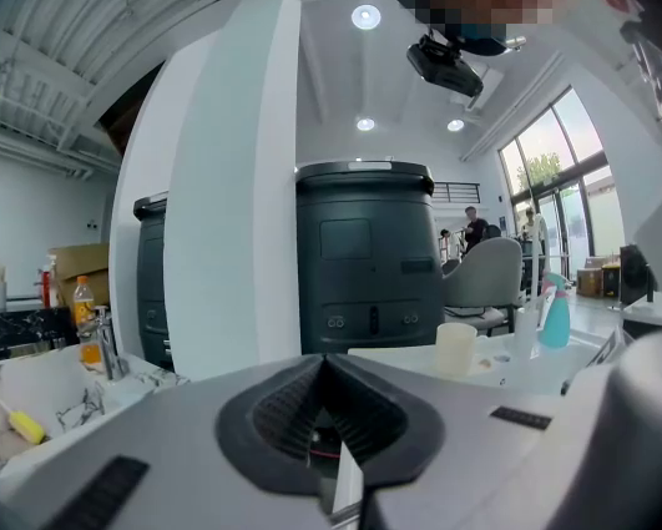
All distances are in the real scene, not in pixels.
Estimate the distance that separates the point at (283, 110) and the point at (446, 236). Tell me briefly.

About 5.057 meters apart.

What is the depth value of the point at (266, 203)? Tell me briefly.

About 0.310 meters.

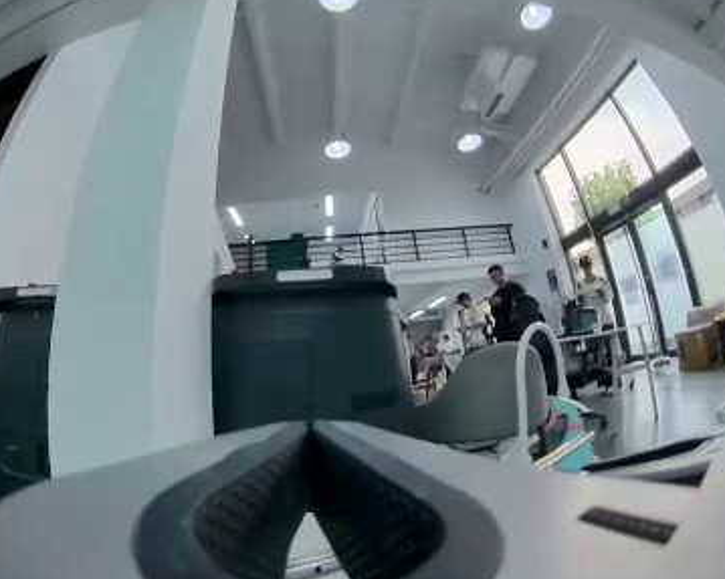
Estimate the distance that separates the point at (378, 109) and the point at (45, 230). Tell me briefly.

About 6.316 meters apart.

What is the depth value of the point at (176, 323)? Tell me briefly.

About 0.437 meters.

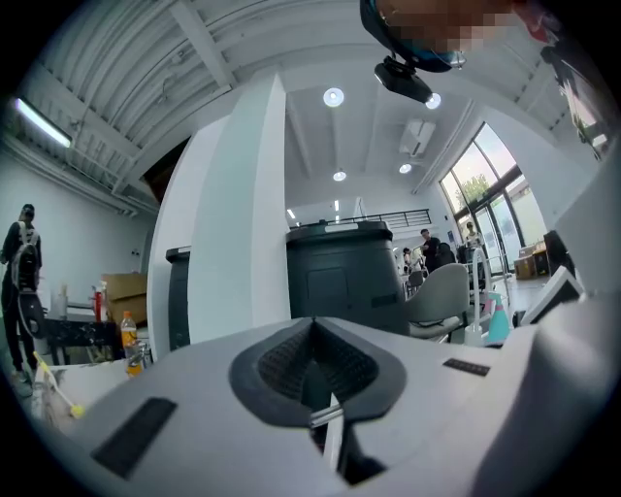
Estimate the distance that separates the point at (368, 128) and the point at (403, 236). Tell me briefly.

About 4.396 meters apart.

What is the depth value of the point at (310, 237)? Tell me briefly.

About 0.563 meters.

